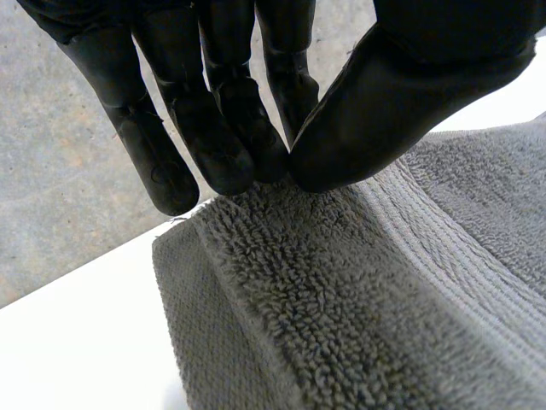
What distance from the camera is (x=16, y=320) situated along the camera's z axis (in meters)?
0.41

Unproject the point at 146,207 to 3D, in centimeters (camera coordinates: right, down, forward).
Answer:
(-20.0, 0.0, 52.5)

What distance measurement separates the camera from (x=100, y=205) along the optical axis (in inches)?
19.54

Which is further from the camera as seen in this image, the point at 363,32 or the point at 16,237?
the point at 363,32

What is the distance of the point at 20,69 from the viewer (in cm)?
42.7

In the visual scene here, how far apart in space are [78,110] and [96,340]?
0.32 metres

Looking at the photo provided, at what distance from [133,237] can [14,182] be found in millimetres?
171

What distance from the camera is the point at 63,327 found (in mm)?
346

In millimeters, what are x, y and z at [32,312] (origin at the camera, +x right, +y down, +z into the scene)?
(-301, 130, 414)

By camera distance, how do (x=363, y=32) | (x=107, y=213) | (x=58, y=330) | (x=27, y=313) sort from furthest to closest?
(x=363, y=32), (x=107, y=213), (x=27, y=313), (x=58, y=330)

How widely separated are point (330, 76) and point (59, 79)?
1.439 feet

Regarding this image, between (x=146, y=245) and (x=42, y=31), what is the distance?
0.31m

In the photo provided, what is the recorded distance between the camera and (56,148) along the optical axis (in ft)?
1.51

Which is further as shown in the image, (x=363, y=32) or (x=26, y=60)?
(x=363, y=32)

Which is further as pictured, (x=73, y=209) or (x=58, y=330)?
(x=73, y=209)

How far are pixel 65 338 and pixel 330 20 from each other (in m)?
0.62

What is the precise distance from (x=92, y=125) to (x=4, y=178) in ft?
0.43

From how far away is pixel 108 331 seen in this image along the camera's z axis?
308 millimetres

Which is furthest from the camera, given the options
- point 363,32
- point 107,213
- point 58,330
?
point 363,32

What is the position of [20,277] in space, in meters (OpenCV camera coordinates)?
(-0.358, 0.098, 0.470)

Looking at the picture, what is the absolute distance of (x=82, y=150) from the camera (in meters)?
0.47

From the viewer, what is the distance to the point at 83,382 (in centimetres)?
25.5

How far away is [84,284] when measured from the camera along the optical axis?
0.43 meters
